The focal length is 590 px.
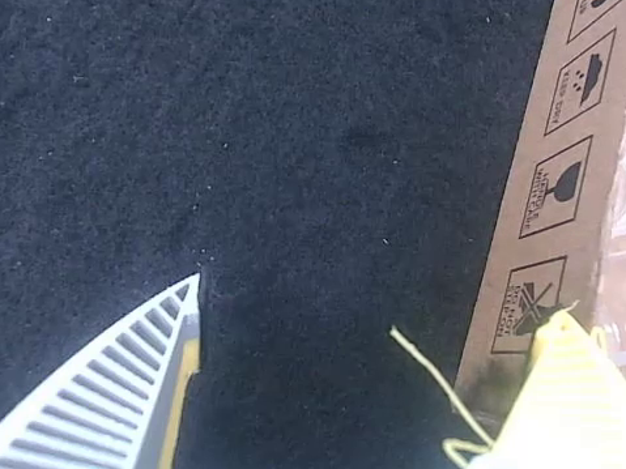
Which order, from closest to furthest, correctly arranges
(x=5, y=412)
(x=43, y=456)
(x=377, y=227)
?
(x=43, y=456), (x=5, y=412), (x=377, y=227)

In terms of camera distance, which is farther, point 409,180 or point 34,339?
point 409,180

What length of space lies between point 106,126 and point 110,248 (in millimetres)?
34

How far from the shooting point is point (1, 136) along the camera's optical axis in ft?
0.496

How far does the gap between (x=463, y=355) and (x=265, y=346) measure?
0.181 ft

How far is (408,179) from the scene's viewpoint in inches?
6.94

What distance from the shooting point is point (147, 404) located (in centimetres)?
9.6

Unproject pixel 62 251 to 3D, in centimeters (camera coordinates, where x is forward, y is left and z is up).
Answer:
(14.9, 6.5, -0.4)

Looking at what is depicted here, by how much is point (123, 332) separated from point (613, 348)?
142mm

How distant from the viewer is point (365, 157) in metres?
0.174

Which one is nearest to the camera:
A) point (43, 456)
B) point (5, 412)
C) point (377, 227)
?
point (43, 456)

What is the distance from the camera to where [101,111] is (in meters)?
0.159

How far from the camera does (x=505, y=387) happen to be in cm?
13.7

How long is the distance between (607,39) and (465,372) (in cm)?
9.6

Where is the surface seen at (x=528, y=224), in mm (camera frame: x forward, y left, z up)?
(163, -57, 3)

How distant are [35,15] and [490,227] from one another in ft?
0.472

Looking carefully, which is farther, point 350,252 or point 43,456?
point 350,252

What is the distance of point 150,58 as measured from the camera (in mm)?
165

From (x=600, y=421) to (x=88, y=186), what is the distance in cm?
12.6

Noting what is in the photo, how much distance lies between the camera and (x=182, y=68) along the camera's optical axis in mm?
167

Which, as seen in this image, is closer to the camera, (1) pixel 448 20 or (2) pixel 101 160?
(2) pixel 101 160

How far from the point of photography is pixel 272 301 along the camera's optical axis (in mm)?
160

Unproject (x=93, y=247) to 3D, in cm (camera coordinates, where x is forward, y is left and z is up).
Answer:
(15.1, 5.7, -0.3)
